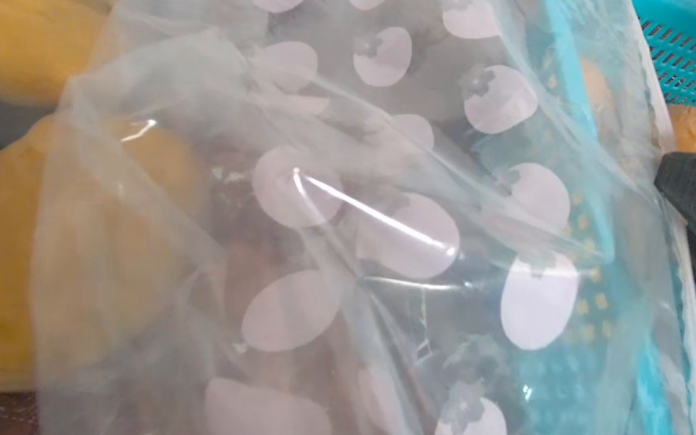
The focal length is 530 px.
1. Point column 38, row 142 is how far from point column 689, row 388? Use cm. Round it.
Approximately 22 centimeters
2. Is point column 686, row 99 farther from the camera than point column 38, row 142? Reply YES or NO.
YES
3. Looking at this photo, what's the depth of point column 676, row 120? Use cm. Round it.
Approximately 32 centimeters
4. Let me know the depth of point column 29, row 154. Use cm. Round it.
Approximately 17 centimeters
5. the depth at point column 588, row 48? Use cm. Round it.
Approximately 21 centimeters
6. At what distance from the camera does point column 689, row 388 appear? Use cm. Round it.
Approximately 16 centimeters
